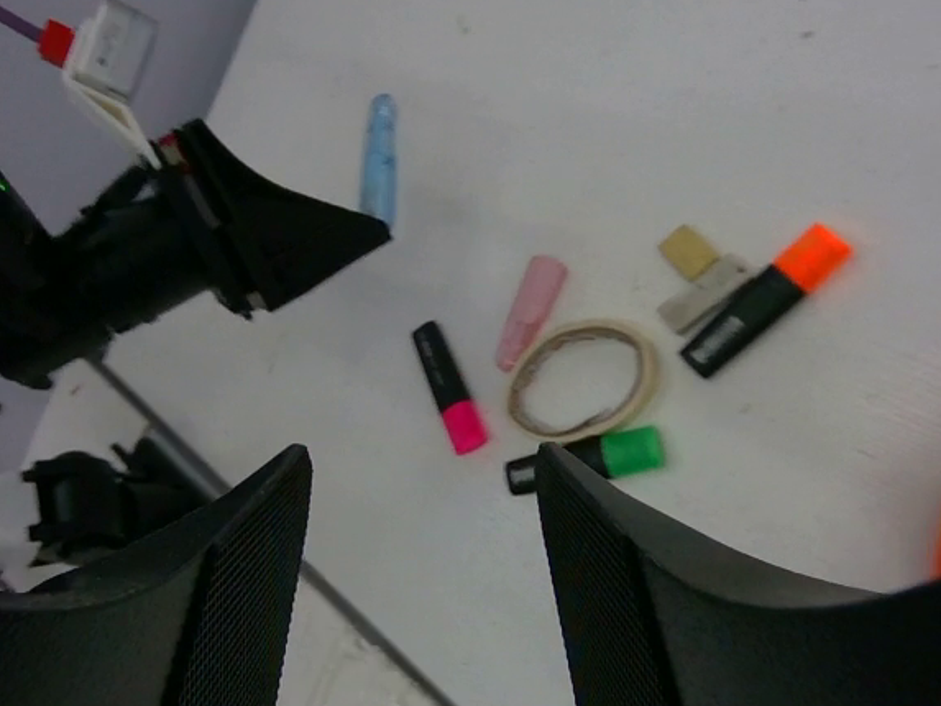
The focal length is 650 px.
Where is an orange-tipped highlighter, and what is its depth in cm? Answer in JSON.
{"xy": [817, 255], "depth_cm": 35.4}
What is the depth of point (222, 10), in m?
0.742
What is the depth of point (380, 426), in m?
0.518
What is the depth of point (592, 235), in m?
0.446
